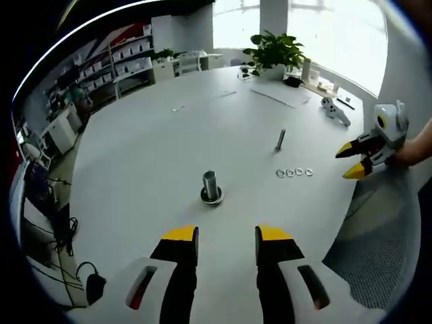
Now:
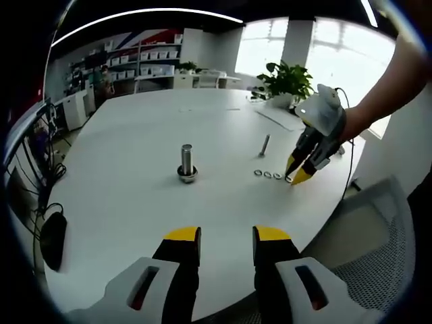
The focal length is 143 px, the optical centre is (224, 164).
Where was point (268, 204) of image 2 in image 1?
[297, 206]
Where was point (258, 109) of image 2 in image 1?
[253, 88]
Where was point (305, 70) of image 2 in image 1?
[294, 38]
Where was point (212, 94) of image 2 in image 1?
[199, 79]
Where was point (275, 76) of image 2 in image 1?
[262, 48]
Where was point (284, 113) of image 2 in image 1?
[280, 85]
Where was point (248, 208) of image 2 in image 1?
[280, 217]
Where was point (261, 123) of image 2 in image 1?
[262, 104]
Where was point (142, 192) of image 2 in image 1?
[170, 229]
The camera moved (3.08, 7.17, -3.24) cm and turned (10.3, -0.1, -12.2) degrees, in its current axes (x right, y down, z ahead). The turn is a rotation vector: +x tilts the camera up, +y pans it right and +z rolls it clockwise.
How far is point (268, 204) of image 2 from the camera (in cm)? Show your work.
Match in image 1: (297, 206)
Lens distortion: too large to triangulate
Estimated depth ≈ 23.9 cm
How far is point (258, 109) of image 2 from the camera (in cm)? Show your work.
Match in image 1: (253, 88)
Lens distortion: too large to triangulate
Estimated depth ≈ 72.3 cm
